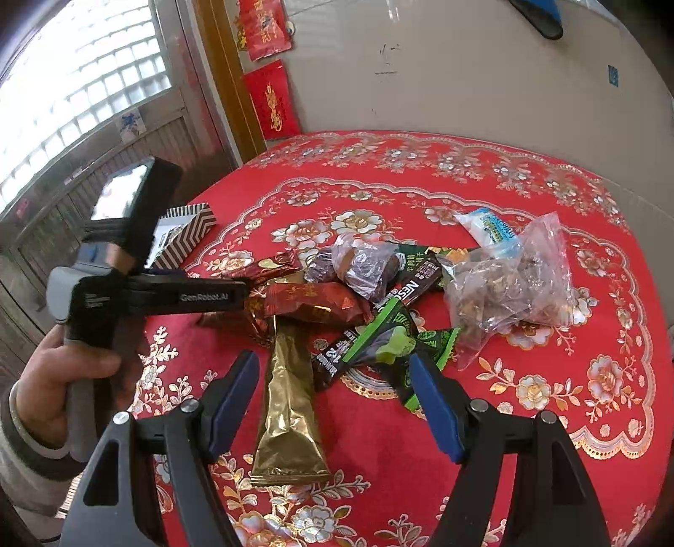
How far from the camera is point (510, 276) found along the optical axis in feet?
0.500

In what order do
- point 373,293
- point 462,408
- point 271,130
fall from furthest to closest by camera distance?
point 271,130 → point 373,293 → point 462,408

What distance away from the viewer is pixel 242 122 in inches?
27.03

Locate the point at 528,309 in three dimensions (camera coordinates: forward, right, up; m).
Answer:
(0.145, 0.137, -0.017)

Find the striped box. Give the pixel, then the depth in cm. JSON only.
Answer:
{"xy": [190, 232], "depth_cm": 32.6}

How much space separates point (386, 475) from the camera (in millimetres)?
125

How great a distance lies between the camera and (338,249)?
211mm

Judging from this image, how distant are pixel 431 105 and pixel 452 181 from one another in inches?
11.56

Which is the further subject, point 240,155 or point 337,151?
point 240,155

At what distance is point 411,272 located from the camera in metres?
0.210

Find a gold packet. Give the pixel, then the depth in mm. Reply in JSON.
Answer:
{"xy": [289, 404], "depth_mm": 141}

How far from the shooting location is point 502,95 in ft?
1.164

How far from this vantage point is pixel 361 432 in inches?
5.84

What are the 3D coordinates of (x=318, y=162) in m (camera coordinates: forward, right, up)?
(0.467, -0.031, 0.239)

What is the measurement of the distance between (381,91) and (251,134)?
1.501 feet

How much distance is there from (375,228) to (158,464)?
0.324 meters

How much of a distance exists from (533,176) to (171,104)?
886mm

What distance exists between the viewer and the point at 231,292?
6.86 inches

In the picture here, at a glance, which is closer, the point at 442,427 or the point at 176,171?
the point at 442,427
